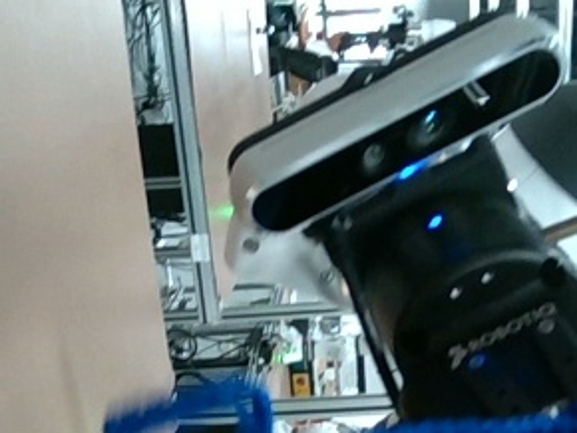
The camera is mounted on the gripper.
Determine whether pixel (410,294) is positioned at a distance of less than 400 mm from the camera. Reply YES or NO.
YES

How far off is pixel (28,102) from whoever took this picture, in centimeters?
approx. 105.8 cm

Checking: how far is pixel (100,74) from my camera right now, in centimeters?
approx. 138.5 cm

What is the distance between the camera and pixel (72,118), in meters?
approx. 1.220 m

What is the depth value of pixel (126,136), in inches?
approx. 59.1 in

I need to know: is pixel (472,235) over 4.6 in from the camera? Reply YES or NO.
YES

